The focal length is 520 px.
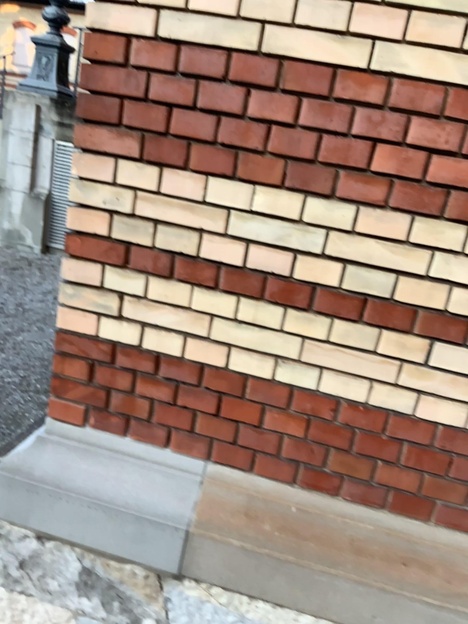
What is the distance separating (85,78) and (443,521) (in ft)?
4.83

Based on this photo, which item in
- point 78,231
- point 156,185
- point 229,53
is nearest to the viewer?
point 229,53

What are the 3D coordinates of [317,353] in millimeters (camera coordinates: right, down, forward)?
(216, 125, 1349)

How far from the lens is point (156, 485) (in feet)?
4.83

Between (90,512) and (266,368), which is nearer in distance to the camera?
(266,368)

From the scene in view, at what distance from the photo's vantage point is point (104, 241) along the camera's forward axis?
1.40 meters

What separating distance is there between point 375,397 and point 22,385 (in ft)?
9.66

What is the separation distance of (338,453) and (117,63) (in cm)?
115

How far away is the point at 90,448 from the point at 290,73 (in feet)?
3.79

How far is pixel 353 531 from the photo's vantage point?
1.42 m

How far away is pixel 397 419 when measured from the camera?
1.35m

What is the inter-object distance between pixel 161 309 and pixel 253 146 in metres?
0.49

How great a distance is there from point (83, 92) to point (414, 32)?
2.61ft

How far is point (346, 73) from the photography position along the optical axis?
1181 millimetres

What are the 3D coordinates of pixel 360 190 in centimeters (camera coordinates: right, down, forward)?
(30, -27, 123)

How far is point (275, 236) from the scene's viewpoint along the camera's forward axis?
1.30 m

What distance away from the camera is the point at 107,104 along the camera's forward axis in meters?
1.31

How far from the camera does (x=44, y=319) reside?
15.8 feet

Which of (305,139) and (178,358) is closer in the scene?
(305,139)

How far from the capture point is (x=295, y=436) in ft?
4.65

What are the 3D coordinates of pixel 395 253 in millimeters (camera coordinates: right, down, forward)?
(387, -124, 1251)

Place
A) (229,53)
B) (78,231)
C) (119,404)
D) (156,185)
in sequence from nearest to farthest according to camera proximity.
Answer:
(229,53), (156,185), (78,231), (119,404)

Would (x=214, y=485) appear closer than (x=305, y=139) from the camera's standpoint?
No
